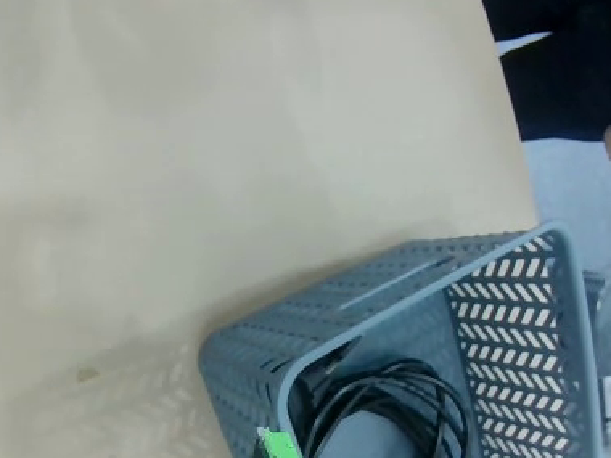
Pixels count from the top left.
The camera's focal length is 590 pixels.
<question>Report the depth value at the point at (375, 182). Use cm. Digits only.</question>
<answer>35.0</answer>
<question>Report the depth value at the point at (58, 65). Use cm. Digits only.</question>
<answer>33.9</answer>
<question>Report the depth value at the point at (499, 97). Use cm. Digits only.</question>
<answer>36.3</answer>
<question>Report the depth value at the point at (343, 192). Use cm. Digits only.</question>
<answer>34.8</answer>
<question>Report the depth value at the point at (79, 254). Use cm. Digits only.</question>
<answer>33.0</answer>
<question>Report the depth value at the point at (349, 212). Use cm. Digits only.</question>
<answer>34.7</answer>
